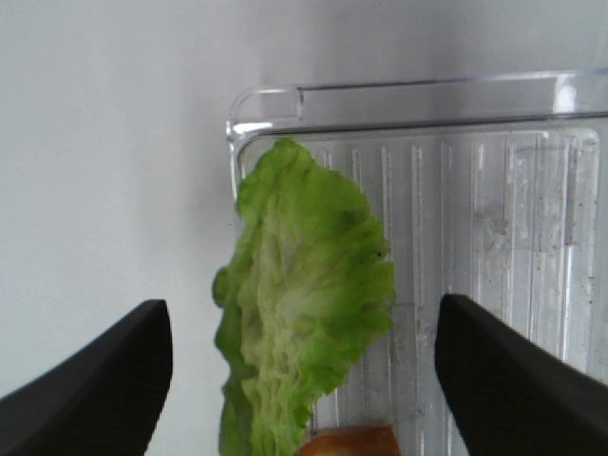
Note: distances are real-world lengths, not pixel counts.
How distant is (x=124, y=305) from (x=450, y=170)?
0.452 ft

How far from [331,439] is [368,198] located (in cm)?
10.2

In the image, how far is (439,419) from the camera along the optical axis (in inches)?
7.71

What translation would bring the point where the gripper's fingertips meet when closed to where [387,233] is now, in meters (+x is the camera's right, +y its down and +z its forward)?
(0.033, -0.022, 0.061)

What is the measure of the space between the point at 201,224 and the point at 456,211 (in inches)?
3.86

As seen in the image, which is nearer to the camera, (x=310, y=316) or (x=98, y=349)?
(x=98, y=349)

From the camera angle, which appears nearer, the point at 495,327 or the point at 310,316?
the point at 495,327

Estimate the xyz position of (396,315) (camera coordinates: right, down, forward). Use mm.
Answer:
(38, 43, 188)

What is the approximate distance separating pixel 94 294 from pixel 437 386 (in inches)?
5.63

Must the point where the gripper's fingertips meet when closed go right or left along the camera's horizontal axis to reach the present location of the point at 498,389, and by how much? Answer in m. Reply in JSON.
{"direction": "right", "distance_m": 0.037}

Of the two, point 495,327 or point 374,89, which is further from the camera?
point 374,89

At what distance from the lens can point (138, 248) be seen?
0.603 feet

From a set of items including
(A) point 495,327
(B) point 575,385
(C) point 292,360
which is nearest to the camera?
(B) point 575,385

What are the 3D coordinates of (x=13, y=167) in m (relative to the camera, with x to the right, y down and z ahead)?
(-0.109, -0.015, 0.178)

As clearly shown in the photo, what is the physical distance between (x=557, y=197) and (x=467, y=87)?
5.4 cm

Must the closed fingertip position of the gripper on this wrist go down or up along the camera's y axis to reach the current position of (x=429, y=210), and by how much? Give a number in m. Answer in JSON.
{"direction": "up", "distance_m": 0.031}

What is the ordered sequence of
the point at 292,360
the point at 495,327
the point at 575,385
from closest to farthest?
the point at 575,385 → the point at 495,327 → the point at 292,360

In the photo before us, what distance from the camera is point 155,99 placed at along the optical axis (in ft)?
0.568

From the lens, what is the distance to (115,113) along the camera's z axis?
174 mm

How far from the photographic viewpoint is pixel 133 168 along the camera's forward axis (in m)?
0.178

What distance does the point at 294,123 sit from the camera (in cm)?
17.5

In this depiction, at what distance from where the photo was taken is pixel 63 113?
0.174 metres

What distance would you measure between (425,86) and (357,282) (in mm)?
77

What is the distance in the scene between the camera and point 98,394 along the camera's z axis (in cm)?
8.0

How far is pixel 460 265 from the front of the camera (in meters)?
0.184

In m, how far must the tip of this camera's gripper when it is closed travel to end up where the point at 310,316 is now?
0.057

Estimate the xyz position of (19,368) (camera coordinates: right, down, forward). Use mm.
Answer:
(-116, 66, 194)
